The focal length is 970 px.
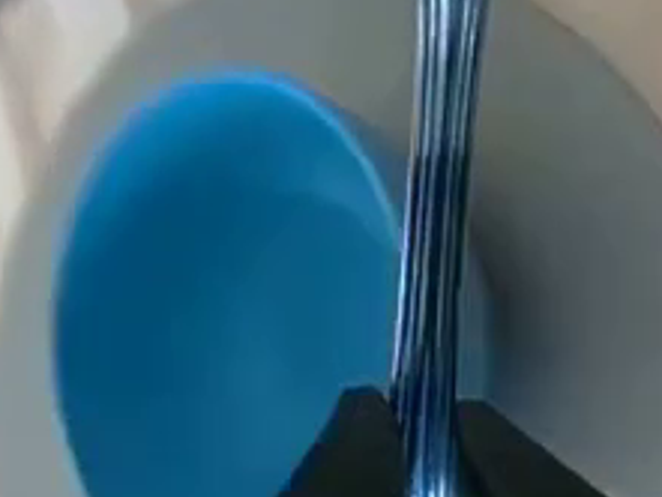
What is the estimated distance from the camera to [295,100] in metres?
0.246

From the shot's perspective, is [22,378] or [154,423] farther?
[22,378]

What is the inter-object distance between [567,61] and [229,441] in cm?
15.9

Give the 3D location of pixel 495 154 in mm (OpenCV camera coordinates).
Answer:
(49, -28, 288)

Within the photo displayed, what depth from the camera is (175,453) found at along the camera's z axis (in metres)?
0.312

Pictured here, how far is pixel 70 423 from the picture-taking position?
1.010 feet

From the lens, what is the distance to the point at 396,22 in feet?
1.035

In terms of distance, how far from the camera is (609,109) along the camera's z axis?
0.264m

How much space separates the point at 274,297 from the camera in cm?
32.9

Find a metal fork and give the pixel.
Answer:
(426, 175)

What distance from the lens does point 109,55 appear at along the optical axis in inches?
16.64

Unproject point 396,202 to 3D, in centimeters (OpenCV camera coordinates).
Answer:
(1.5, -1.1, 22.7)

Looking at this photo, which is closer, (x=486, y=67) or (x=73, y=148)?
(x=486, y=67)

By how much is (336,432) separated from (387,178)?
0.460 ft

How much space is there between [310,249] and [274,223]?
1.6cm

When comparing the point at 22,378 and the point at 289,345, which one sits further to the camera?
the point at 22,378

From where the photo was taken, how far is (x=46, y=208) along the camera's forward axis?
450mm
